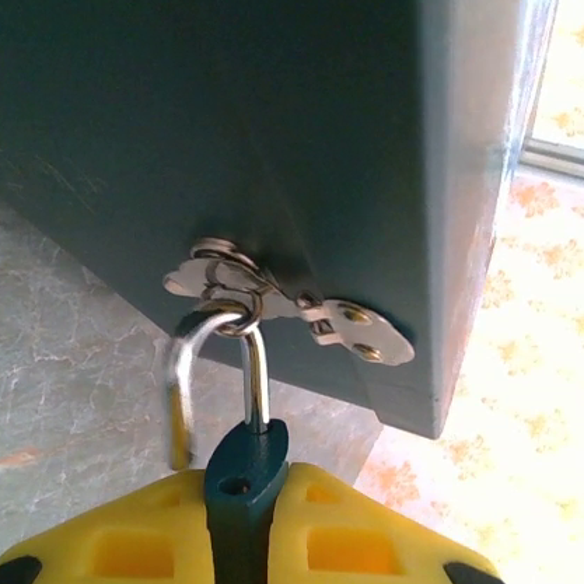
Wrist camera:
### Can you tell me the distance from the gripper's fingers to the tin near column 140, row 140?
About 0.063 meters.

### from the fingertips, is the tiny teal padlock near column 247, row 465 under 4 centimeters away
Yes.

